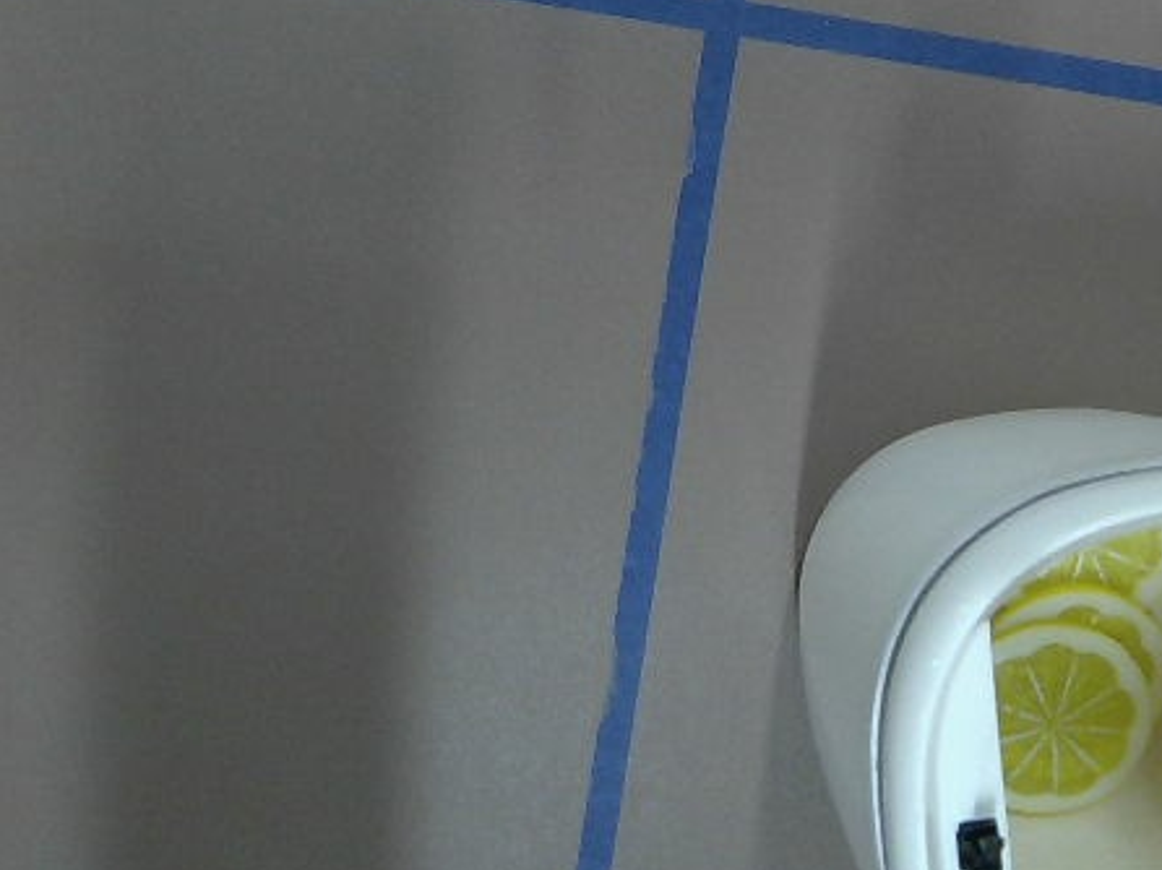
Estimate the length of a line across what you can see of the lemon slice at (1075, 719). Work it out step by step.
Real span ≈ 5.4 cm
Edge pixels: (1068, 623), (1082, 805)
Span in the image = √((1082 - 1068)² + (805 - 623)²) = 183 px
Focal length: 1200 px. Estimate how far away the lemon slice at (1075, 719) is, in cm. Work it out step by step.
Distance from the camera = focal length × real span / span in the image = 1200 × 5.4 / 183 = 35.4 cm
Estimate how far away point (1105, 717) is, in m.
0.350
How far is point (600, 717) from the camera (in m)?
0.352
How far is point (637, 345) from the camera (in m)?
0.346
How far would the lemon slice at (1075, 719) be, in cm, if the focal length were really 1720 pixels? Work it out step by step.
Distance from the camera = focal length × real span / span in the image = 1720 × 5.4 / 183 = 50.8 cm
